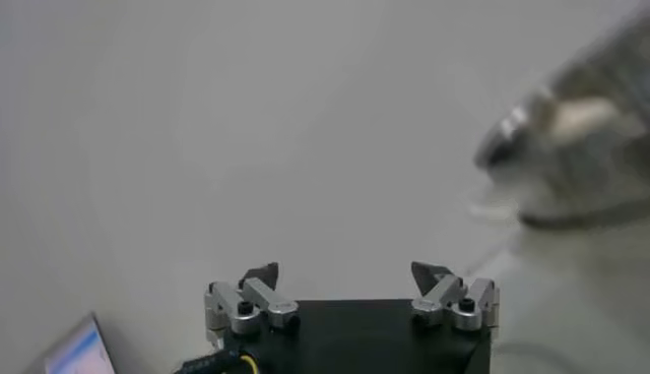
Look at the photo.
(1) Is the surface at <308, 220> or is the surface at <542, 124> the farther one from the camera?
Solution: Comparing the surface at <542, 124> and the surface at <308, 220>, the more distant object is the surface at <308, 220>.
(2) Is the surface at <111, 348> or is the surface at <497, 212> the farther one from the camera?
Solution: Comparing the surface at <497, 212> and the surface at <111, 348>, the more distant object is the surface at <111, 348>.
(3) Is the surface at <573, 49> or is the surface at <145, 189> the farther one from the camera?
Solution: Comparing the surface at <145, 189> and the surface at <573, 49>, the more distant object is the surface at <145, 189>.
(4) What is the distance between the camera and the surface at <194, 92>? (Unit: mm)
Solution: In camera coordinates, the surface at <194, 92> has a depth of 690 millimeters.
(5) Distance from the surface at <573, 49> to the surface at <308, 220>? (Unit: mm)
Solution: In the real scene, the surface at <308, 220> and the surface at <573, 49> are separated by 591 millimeters, point to point.
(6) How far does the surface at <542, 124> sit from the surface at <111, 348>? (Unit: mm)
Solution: The distance of the surface at <111, 348> from the surface at <542, 124> is about 945 millimeters.
